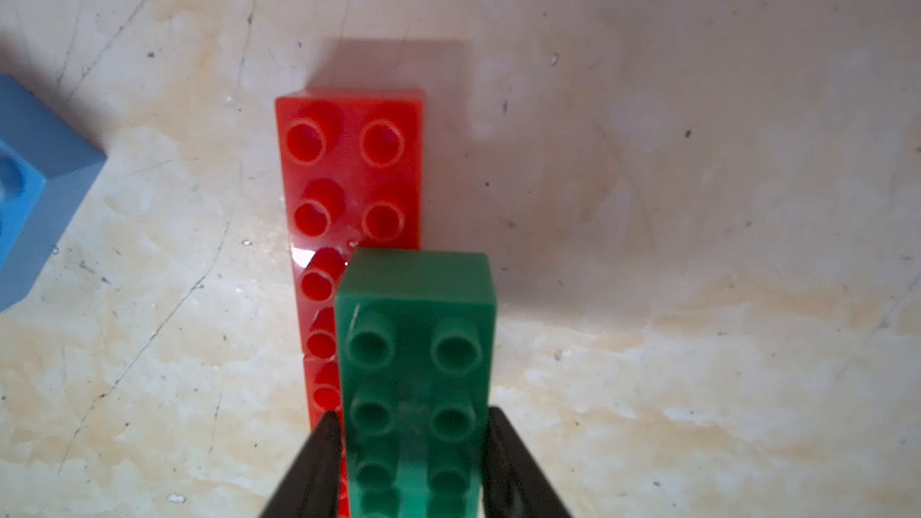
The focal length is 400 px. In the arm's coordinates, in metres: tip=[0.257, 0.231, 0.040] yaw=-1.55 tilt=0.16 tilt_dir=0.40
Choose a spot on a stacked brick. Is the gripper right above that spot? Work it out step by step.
Stacked brick: pixel (416, 386)
Where the gripper would land: (406, 440)
Gap right in the image ≈ 0.002 m
Gap up in the image ≈ 0.019 m
Image right, in the arm's axes = (cos(yaw), sin(yaw)) = (cos(-1.55), sin(-1.55)) = (0.021, -1.000)
Image up, in the arm's axes = (-sin(yaw), cos(yaw)) = (1.000, 0.021)
Move = gap right × image right + gap up × image up = 0.002 × (0.021, -1.000) + 0.019 × (1.000, 0.021) = (0.019, -0.002) m
Target = tip + move = (0.257, 0.231) + (0.019, -0.002) = (0.276, 0.229) m
Distance to move = √(0.019² + (-0.002)²) = 0.019 m
Lined up (within 0.02 m)? 0.019 < 0.02, so yes
